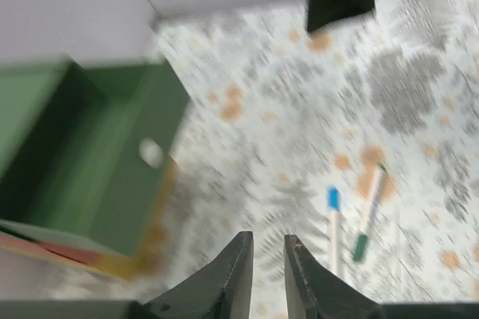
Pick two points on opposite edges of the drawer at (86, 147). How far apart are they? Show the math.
Real size ≈ 15.6 cm
Edges: (13, 123), (164, 174)
Size in pixels = √((164 − 13)² + (174 − 123)²) = 159 px
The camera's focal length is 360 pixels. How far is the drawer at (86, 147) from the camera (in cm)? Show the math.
Depth = focal length × real size / size in pixels = 360 × 15.6 / 159 = 35.3 cm
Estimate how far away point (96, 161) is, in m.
0.388
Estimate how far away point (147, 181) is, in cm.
33.4
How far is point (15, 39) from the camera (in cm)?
52.3
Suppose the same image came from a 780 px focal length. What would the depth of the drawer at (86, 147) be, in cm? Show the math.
Depth = focal length × real size / size in pixels = 780 × 15.6 / 159 = 76.5 cm
